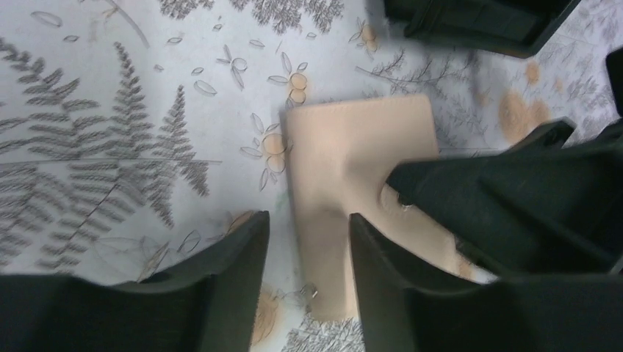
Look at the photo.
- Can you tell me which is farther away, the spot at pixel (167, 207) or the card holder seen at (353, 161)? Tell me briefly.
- Farther: the card holder seen at (353, 161)
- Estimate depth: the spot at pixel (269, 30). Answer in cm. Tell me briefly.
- The spot at pixel (269, 30) sits about 16.0 centimeters away.
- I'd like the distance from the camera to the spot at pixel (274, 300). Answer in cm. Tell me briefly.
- Roughly 15.3 centimeters.
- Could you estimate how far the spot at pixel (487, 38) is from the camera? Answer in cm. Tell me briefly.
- That's 19.5 centimeters.
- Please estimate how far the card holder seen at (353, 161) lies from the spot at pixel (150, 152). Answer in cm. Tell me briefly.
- approx 9.2 centimeters
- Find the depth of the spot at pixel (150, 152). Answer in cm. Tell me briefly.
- I'd estimate 13.1 centimeters.
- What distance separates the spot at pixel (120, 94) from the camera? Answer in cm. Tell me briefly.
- Estimated at 12.7 centimeters.
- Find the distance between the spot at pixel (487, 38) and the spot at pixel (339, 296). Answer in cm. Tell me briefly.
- About 17.9 centimeters.
